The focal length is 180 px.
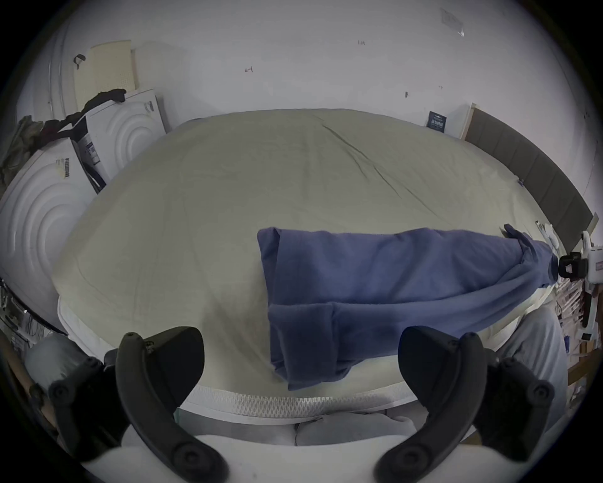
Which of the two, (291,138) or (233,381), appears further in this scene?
(291,138)

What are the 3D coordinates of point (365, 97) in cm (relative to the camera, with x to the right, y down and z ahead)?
(38.7, -88.7, 80.8)

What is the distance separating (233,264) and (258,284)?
0.039 metres

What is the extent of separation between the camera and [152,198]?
27.6 cm

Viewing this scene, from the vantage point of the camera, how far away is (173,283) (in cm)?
17.1

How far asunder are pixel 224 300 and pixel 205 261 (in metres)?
0.058

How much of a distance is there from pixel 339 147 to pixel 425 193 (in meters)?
0.225

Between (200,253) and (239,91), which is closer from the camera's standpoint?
(200,253)

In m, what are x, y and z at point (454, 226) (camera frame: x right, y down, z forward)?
(0.260, -0.027, 0.231)

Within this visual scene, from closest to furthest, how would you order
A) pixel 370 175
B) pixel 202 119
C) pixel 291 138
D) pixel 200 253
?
pixel 200 253 → pixel 370 175 → pixel 291 138 → pixel 202 119

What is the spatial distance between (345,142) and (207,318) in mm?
474

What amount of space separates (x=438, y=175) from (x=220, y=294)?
0.509 meters

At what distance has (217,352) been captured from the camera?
0.439 feet

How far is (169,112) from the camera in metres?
0.778

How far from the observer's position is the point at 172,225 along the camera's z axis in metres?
0.227

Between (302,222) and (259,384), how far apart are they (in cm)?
18.6

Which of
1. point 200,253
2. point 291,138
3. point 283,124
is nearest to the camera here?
point 200,253

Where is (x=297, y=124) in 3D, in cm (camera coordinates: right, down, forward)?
(-1.4, -39.1, 51.4)

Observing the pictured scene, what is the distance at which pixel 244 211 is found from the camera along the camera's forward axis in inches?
9.53

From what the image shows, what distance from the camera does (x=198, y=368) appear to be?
0.206ft

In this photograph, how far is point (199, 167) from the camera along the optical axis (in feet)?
1.102

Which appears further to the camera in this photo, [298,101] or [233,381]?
[298,101]

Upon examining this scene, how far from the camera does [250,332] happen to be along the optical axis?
0.147 meters
